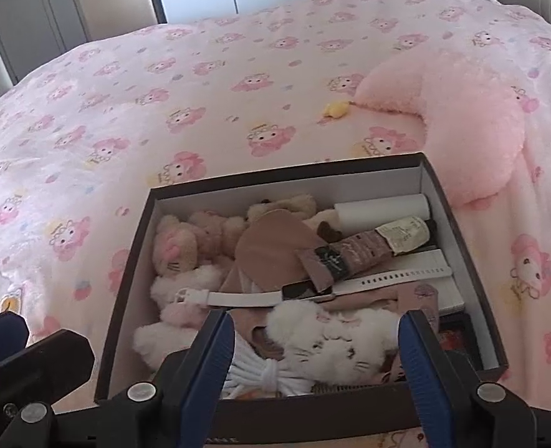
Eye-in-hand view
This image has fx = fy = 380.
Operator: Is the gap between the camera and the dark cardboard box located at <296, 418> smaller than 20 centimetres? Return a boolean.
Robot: false
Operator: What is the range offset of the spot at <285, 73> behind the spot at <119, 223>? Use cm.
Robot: 24.0
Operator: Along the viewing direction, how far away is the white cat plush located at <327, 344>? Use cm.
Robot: 26.1
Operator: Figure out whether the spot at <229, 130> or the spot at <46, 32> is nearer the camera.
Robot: spot at <229, 130>
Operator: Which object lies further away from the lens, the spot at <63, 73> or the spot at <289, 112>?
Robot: spot at <63, 73>
